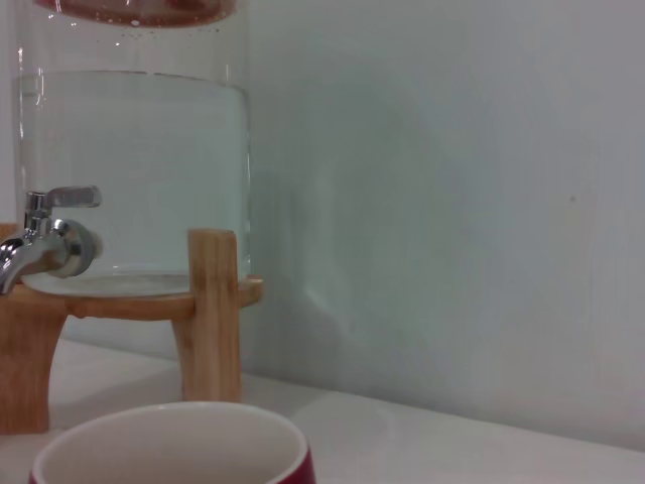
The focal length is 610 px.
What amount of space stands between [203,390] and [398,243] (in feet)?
0.61

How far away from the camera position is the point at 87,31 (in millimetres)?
351

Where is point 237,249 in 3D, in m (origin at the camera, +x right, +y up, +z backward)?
(-0.058, -0.003, -0.382)

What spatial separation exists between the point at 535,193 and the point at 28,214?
31.6cm

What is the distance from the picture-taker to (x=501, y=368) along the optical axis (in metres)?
0.45

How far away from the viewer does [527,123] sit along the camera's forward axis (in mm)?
415

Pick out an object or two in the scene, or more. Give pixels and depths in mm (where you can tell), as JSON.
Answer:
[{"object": "cup", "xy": [170, 445]}, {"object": "faucet", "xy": [44, 238], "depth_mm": 341}]

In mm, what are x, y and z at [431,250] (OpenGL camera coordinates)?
(77, -4, -461)

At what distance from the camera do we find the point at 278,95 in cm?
50.9

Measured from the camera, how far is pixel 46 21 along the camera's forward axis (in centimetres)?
35.9

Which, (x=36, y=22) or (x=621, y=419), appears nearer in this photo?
(x=36, y=22)

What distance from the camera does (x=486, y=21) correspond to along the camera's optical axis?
420mm

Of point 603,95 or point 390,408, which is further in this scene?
point 390,408

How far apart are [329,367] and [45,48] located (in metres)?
0.32

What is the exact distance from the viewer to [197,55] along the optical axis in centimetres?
37.2

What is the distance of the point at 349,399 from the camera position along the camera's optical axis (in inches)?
19.77

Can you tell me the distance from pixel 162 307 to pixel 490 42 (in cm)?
27.8

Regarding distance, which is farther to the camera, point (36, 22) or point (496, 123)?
point (496, 123)
